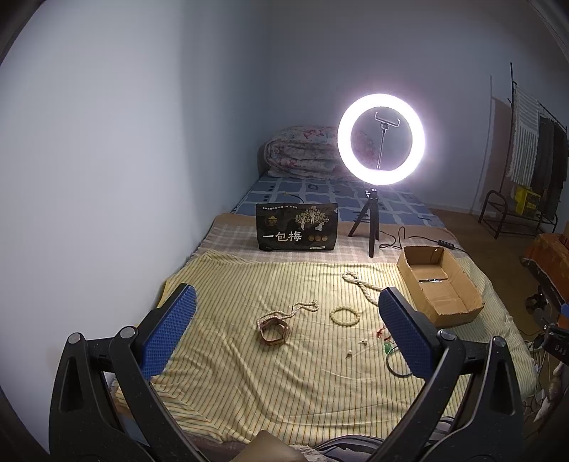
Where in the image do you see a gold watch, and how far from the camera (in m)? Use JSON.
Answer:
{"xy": [273, 332], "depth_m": 0.405}

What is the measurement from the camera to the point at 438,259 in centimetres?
56.4

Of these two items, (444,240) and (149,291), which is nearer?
(149,291)

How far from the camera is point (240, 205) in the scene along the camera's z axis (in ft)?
3.356

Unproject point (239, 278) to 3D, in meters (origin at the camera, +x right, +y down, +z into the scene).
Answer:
(-0.117, 0.137, 0.540)

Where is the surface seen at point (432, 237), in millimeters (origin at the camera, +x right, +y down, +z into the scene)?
(588, 52, 732)

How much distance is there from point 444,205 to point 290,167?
1.693m

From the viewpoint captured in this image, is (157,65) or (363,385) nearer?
(363,385)

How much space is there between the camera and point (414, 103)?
1.446 m

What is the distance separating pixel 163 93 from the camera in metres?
0.395

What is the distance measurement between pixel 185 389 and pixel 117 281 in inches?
9.42

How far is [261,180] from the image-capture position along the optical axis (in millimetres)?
1366

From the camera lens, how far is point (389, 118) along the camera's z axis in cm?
49.5

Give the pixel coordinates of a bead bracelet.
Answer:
[345, 313]

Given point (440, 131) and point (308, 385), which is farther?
point (440, 131)

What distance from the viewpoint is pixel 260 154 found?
139.7 cm

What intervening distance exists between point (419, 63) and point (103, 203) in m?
2.243

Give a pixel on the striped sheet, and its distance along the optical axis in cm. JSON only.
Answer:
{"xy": [249, 373], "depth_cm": 31.6}

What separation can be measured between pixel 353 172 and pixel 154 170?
51.2 centimetres

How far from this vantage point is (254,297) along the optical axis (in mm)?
486
